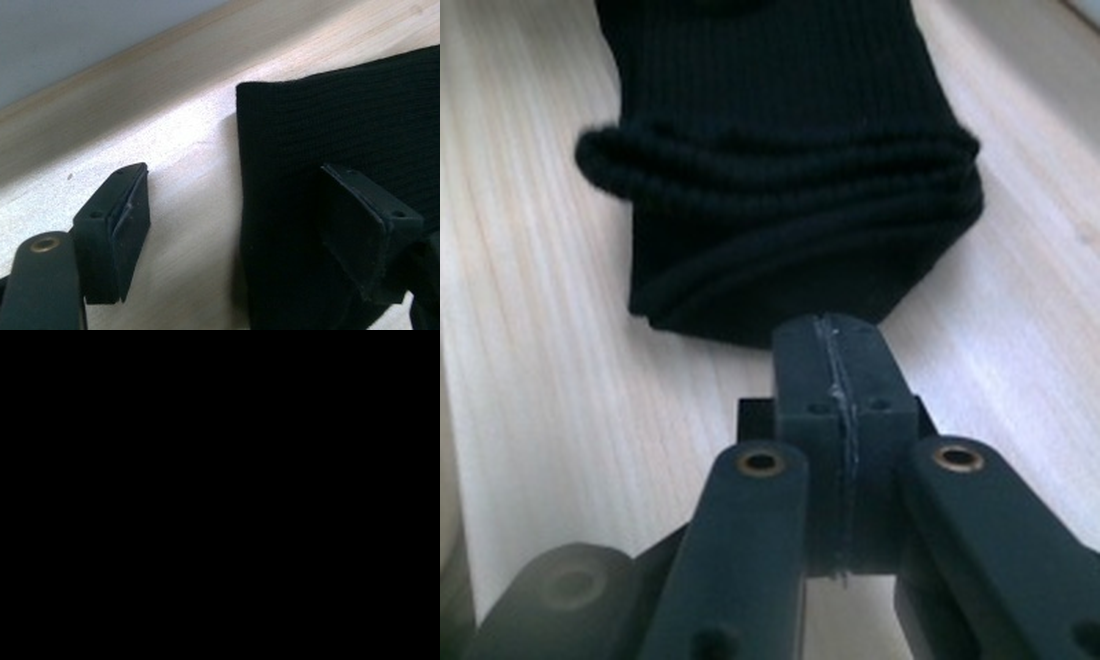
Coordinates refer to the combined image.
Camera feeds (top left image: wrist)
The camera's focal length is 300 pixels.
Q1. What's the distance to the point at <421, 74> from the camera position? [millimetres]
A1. It's roughly 107 millimetres from the lens.

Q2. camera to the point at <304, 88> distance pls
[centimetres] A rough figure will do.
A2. I'd say 10 centimetres.

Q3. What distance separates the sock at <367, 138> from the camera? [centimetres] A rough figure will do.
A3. The depth is 10 centimetres.

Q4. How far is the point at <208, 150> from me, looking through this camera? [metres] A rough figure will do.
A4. Estimated at 0.11 metres.

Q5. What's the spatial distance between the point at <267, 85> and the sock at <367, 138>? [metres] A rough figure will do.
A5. Around 0.04 metres.

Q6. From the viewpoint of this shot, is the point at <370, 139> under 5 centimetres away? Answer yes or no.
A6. no

